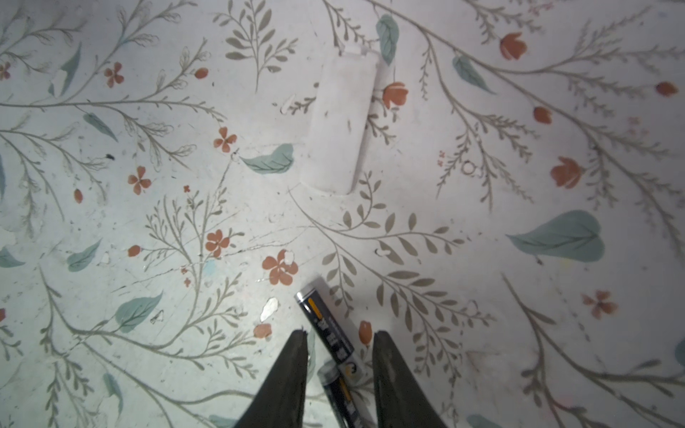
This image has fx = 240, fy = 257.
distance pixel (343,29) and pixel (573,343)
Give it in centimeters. ~16.3 centimetres
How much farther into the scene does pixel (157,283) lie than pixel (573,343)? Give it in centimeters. ~3.2 centimetres
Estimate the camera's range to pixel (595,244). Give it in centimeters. ~9.5 centimetres
